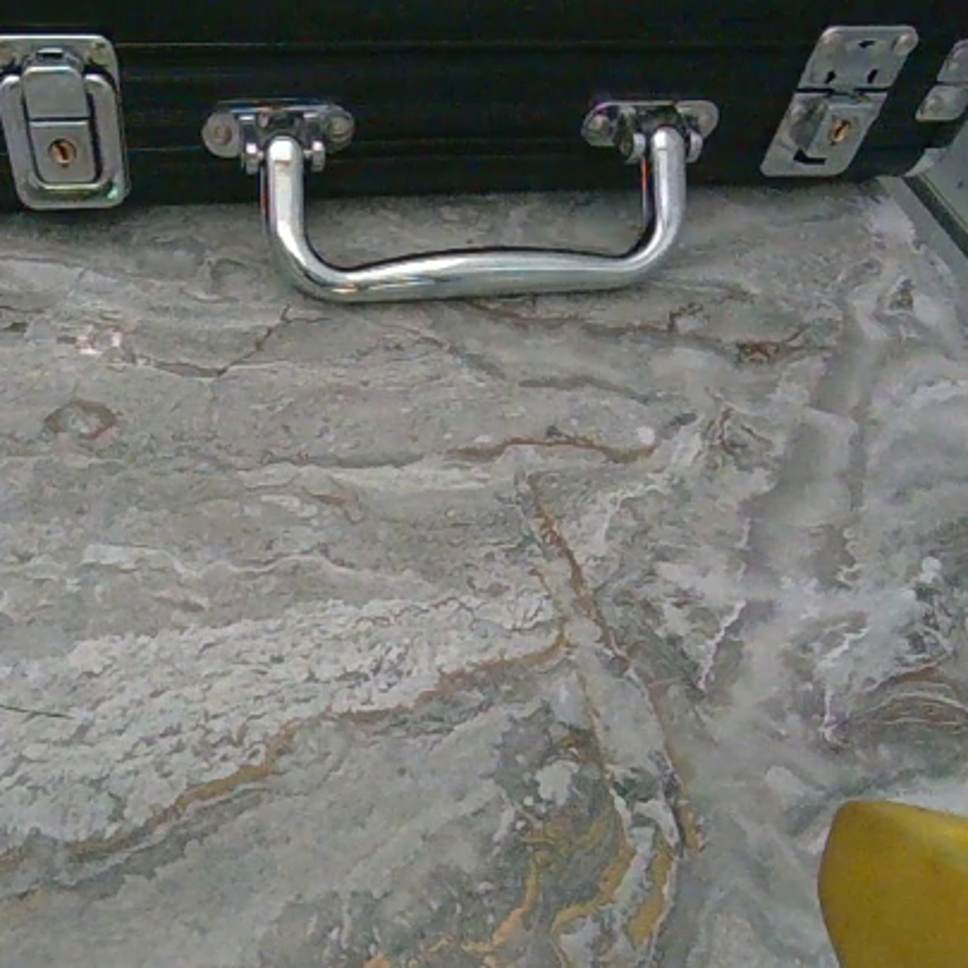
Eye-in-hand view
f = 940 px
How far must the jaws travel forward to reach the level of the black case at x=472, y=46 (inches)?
6.6 in
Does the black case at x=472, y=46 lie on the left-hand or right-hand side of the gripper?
Right
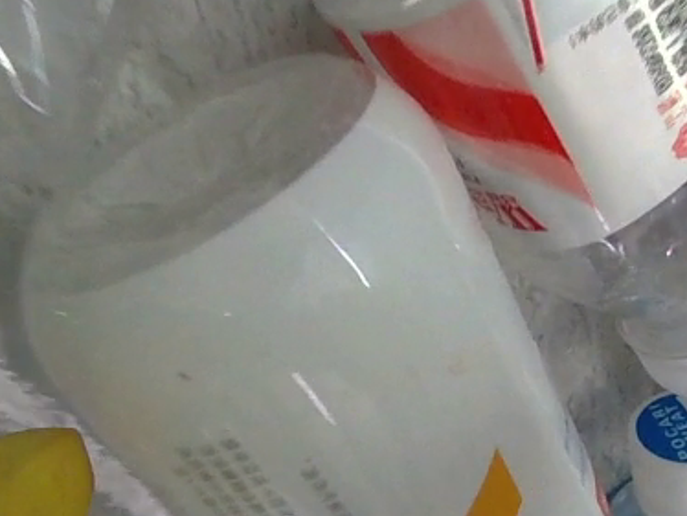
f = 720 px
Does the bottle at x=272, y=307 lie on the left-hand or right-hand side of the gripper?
Left
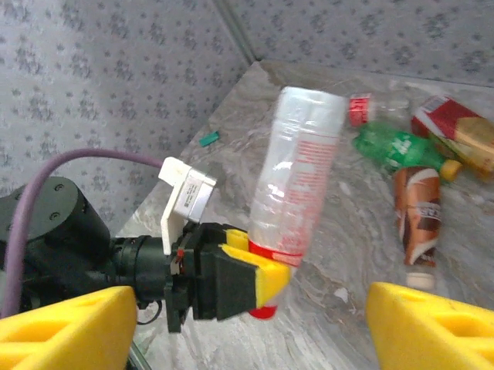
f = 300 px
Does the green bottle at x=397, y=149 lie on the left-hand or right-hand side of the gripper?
Right
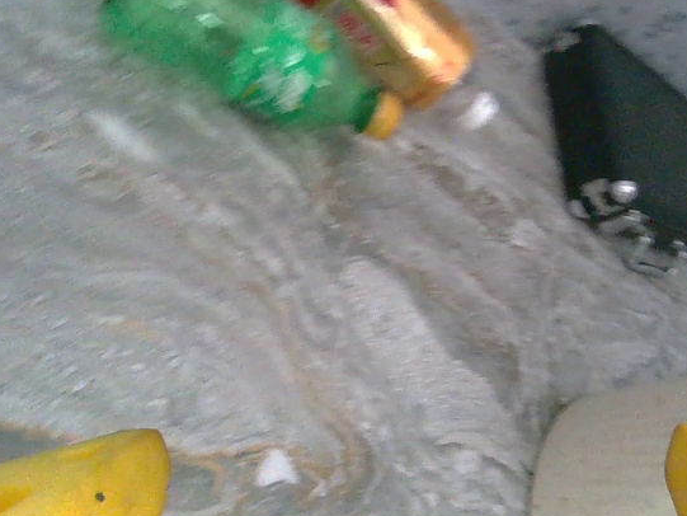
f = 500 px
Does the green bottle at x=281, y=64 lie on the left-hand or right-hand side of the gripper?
Left
